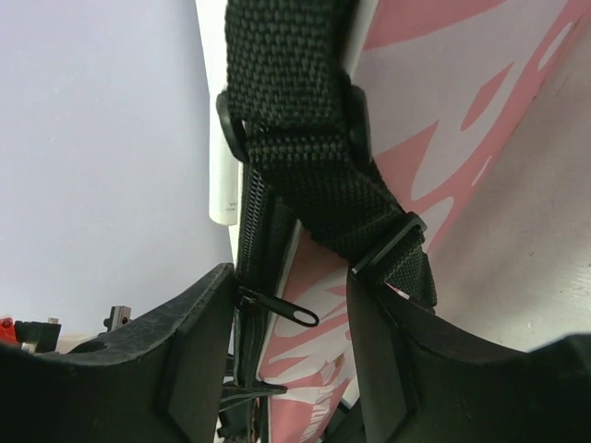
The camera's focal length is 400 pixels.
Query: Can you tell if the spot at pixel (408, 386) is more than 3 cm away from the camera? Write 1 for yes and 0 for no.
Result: 1
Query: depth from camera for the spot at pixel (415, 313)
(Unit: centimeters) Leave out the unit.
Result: 9.3
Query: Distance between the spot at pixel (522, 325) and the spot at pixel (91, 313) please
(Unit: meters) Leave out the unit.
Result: 0.775
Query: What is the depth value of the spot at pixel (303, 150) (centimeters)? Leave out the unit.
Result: 8.7
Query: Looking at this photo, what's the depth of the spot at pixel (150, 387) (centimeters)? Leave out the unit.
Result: 6.2
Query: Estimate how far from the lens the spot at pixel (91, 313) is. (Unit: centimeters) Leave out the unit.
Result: 79.9
